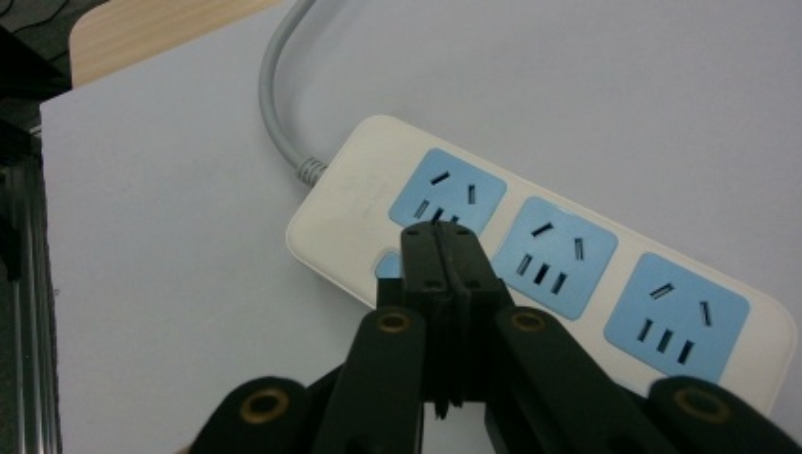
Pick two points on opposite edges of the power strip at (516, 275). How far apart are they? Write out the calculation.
Physical size ~ 16.4 cm
Edge pixels: (320, 182), (774, 398)
Size in the image = sqrt((774 - 320)**2 + (398 - 182)**2) = 503 px
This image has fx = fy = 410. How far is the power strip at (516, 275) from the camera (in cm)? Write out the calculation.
Distance from the camera = focal length * physical size / size in the image = 410 * 16.4 / 503 = 13.4 cm
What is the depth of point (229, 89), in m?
0.227
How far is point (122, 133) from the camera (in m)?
0.229
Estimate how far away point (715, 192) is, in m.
0.170
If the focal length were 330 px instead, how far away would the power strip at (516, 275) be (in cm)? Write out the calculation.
Distance from the camera = focal length * physical size / size in the image = 330 * 16.4 / 503 = 10.8 cm
